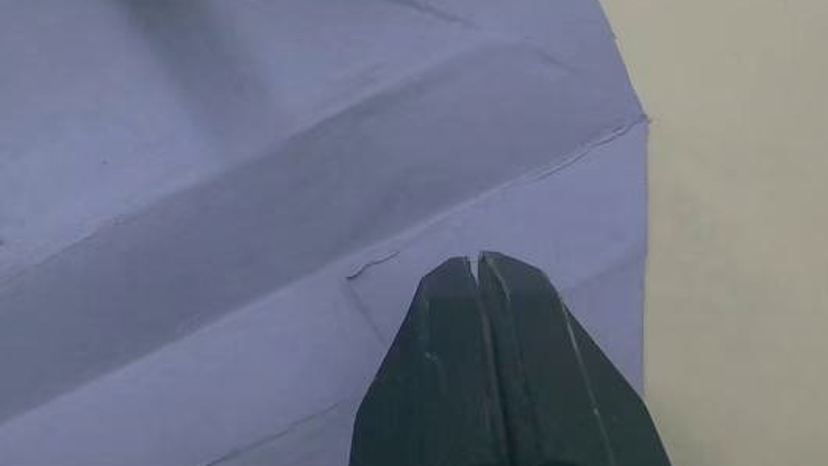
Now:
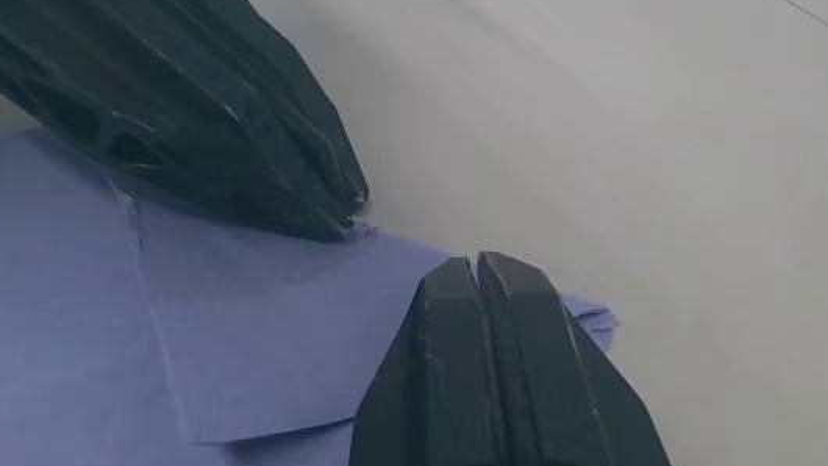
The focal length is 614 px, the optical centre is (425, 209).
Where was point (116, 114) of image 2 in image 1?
moved
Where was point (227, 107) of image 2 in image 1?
moved
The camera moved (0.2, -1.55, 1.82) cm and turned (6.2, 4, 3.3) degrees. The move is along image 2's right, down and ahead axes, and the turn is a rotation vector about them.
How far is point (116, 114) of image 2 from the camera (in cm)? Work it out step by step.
Match in image 1: it moved, so can't triangulate
Estimated depth ≈ 8.8 cm
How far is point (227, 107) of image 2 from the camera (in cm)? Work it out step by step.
Match in image 1: it moved, so can't triangulate
Estimated depth ≈ 8.7 cm
